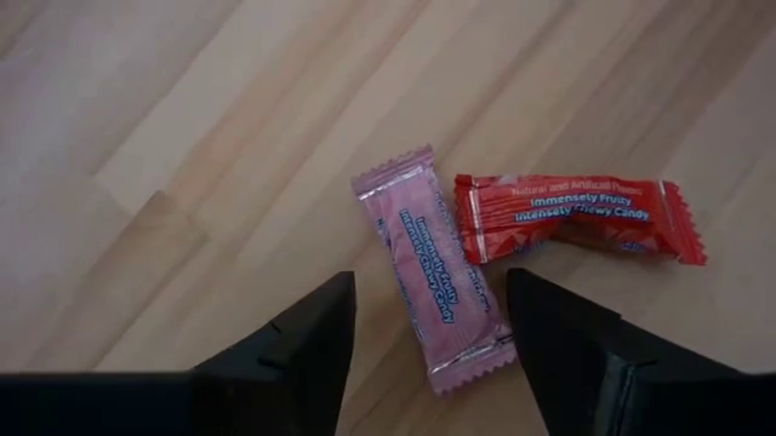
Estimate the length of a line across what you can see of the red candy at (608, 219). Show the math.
Physical span ≈ 5.9 cm
Edges: (456, 219), (692, 220)
Span in the image = √((692 - 456)² + (220 - 219)²) = 236 px
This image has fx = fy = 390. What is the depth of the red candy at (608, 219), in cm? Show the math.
Distance from the camera = focal length · physical span / span in the image = 390 · 5.9 / 236 = 9.8 cm
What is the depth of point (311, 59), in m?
0.127
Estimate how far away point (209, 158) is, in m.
0.127
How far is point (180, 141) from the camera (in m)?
0.129
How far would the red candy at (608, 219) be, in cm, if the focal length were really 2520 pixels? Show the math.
Distance from the camera = focal length · physical span / span in the image = 2520 · 5.9 / 236 = 63.0 cm
